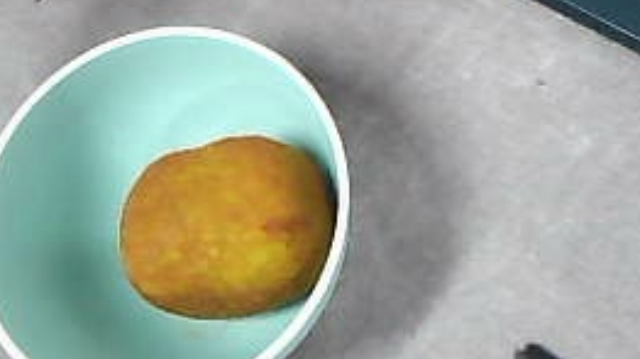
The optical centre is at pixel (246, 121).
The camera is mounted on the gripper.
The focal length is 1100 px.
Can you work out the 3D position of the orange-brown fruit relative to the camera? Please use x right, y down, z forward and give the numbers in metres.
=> [-0.005, 0.033, 0.326]
